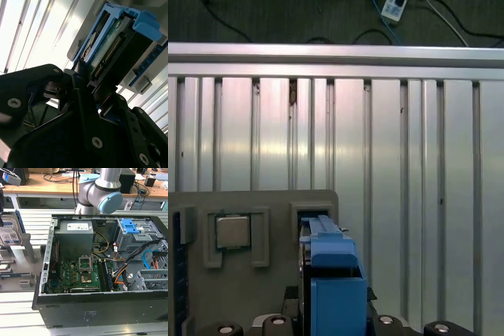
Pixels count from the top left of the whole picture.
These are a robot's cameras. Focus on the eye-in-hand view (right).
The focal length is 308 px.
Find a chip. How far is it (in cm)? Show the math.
Location: (233, 231)
Opposite edges: (233, 215), (233, 249)
Span in the image = 249 - 215 = 34 px
True span ~ 3.4 cm
Distance = focal length * true span / span in the image = 308 * 3.4 / 34 = 30.8 cm
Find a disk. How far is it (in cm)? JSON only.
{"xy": [332, 290], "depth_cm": 11.4}
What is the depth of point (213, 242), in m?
0.30
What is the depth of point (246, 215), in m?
0.31
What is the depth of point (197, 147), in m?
0.33
